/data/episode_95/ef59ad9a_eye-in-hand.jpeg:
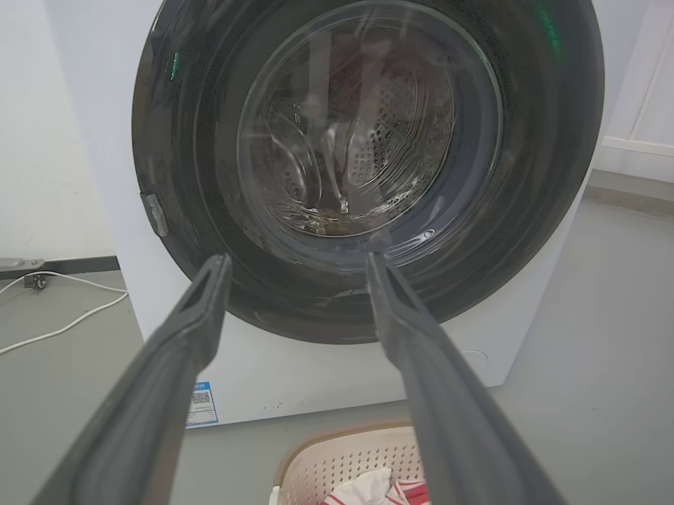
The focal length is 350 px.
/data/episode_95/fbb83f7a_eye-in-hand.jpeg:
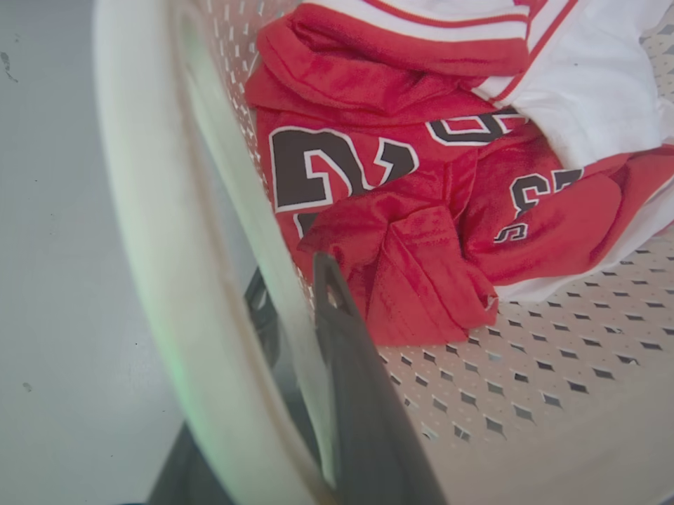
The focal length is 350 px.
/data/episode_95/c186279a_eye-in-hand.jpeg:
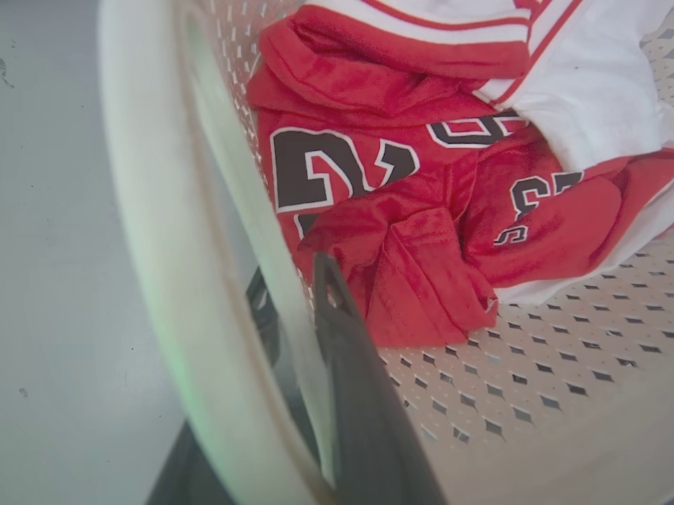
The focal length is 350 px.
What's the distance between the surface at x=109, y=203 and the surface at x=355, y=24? Close to 39.2 cm.
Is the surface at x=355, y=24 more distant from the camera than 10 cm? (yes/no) yes
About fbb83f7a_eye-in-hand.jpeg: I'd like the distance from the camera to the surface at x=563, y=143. 21.2 cm, roughly.
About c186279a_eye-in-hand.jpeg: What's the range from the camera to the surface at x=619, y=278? The camera is 23.7 cm from the surface at x=619, y=278.
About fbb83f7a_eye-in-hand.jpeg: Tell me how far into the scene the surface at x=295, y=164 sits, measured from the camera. The camera is 18.1 cm from the surface at x=295, y=164.
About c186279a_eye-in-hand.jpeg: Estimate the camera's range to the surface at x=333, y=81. 17.0 cm, roughly.
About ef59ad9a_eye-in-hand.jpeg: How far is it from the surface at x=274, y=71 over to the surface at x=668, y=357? 100.4 cm or so.
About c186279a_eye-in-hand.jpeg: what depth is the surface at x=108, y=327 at It's about 43.3 cm away.
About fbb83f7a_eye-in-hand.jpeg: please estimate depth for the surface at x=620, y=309 Roughly 22.5 cm.
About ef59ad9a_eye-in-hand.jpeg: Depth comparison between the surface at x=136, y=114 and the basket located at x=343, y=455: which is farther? The basket located at x=343, y=455, it's more distant.
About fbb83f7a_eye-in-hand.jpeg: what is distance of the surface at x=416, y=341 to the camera The depth is 22.8 cm.
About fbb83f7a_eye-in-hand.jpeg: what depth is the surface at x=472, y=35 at It's roughly 17.6 cm from the lens.
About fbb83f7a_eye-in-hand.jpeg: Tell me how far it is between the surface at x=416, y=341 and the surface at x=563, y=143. approx 15.0 cm
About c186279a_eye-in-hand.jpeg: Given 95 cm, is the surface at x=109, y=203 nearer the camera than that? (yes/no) yes
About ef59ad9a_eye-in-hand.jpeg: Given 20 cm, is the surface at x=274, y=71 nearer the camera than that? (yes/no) no
